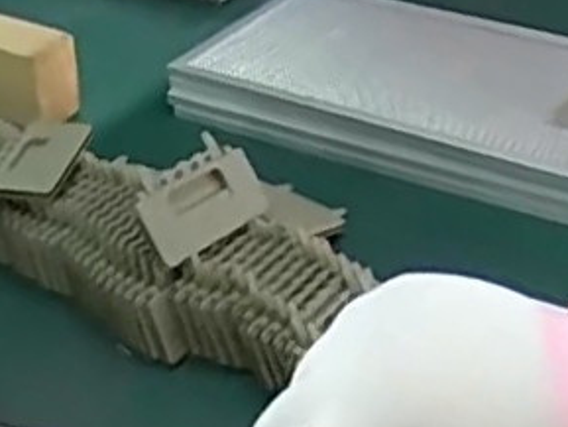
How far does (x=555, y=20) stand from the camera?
1725 mm

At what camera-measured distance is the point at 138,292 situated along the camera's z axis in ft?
1.99

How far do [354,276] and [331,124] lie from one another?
0.682 ft

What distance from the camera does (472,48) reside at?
0.90m

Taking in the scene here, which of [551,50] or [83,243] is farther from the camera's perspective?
[551,50]

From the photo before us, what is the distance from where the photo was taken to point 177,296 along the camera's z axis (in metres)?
0.61

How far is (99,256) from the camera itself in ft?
2.06

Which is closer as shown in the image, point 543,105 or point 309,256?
point 309,256

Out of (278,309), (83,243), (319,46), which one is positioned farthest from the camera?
(319,46)

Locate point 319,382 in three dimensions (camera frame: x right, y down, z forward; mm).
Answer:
(9, 45, 299)

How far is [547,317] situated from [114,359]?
0.35m

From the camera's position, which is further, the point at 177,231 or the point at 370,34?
the point at 370,34

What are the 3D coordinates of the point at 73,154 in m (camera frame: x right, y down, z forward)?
(-0.132, -0.037, 0.704)

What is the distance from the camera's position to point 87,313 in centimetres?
66.3

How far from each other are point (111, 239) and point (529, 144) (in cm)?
30.7

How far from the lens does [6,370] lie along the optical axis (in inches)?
24.13

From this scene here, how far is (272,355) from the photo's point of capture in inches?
22.72

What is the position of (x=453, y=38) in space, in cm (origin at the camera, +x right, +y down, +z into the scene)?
(13.6, -14.1, 91.3)

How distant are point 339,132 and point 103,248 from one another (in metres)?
0.23

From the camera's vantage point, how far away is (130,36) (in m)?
1.15

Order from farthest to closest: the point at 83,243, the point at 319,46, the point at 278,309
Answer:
the point at 319,46, the point at 83,243, the point at 278,309

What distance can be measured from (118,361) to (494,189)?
0.28 meters

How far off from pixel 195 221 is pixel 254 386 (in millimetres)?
98
